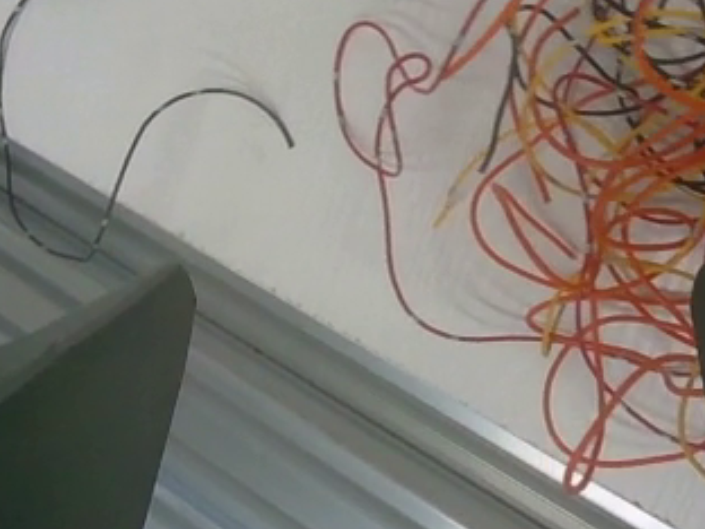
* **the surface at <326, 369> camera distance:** 32.3 centimeters
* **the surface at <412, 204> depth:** 28.7 centimeters
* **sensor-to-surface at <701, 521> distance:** 26.1 centimeters
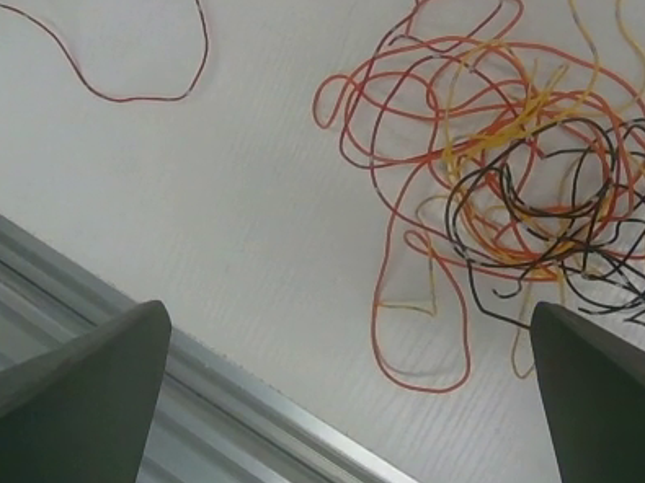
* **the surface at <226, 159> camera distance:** 35.8 centimeters
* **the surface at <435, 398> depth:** 32.7 centimeters
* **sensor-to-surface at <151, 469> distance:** 37.6 centimeters
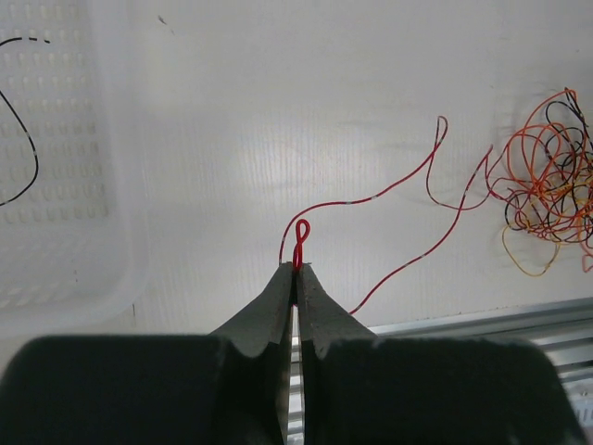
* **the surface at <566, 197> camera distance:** 35.5 centimeters
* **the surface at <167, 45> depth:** 27.5 centimeters
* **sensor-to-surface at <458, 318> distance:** 36.6 centimeters
